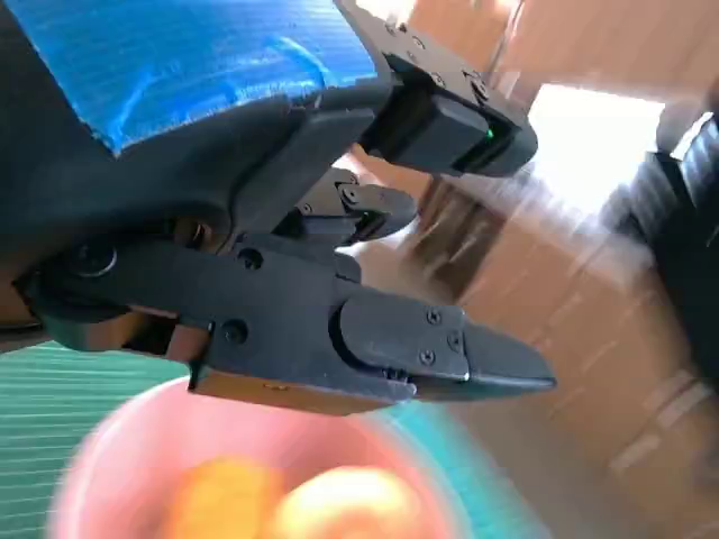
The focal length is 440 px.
Estimate how far point <41, 509> lies from the blurred bowl at pixel <125, 460> in the physical scene. Reply in plain English.
Somewhere around 87 mm.
Can you tell if point <61, 460> is closer to the camera than the blurred bowl at pixel <125, 460>?
no
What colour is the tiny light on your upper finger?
The tiny light is green.
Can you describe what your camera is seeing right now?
Black mechanical fingers fill much of the view, with a patch of shiny blue material at the upper left. Below them is a blurry pink bowl holding a couple of rounded items, resting on a green surface. The background on the right is smeared by motion, with brownish areas and a bright white patch.
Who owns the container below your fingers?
I can't tell from the photo.
